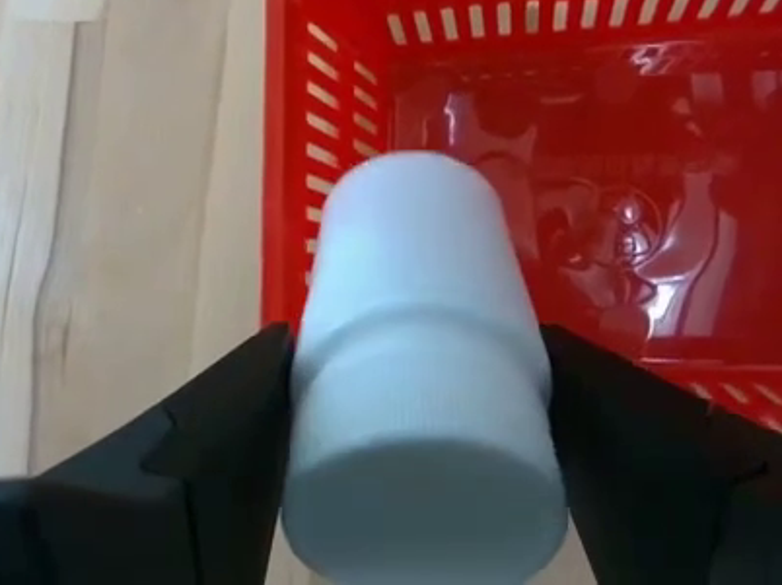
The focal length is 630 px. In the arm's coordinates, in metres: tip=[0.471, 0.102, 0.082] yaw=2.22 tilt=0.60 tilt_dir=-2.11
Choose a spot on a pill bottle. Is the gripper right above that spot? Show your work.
Pill bottle: at (415, 374)
Spot straight below the gripper: (416, 350)
Offset right in the image ~ 0.006 m
Offset up in the image ~ -0.004 m
Image right, in the arm's axes = (cos(yaw), sin(yaw)) = (cos(2.22), sin(2.22)) = (-0.605, 0.797)
Image up, in the arm's axes = (-sin(yaw), cos(yaw)) = (-0.797, -0.605)
Move = offset right * image right + offset up * image up = 0.006 * (-0.605, 0.797) + (-0.004) * (-0.797, -0.605) = (0.000, 0.007) m
Goal = tip + move = (0.471, 0.102) + (0.000, 0.007) = (0.471, 0.109) m
Length of the move = sqrt(0.000**2 + 0.007**2) = 0.007 m
Lined up (within 0.02 m)? 0.007 < 0.02, so yes
